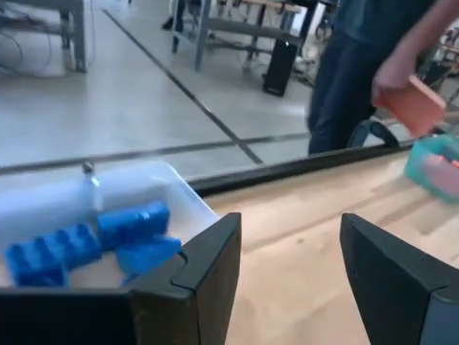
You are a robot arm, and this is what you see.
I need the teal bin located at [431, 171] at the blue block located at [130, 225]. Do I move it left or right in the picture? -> left
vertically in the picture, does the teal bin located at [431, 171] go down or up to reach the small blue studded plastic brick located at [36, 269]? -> down
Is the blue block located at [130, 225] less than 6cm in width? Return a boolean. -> True
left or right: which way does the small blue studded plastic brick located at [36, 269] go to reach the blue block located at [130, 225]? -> right
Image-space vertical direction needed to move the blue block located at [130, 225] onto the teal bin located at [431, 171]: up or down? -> up
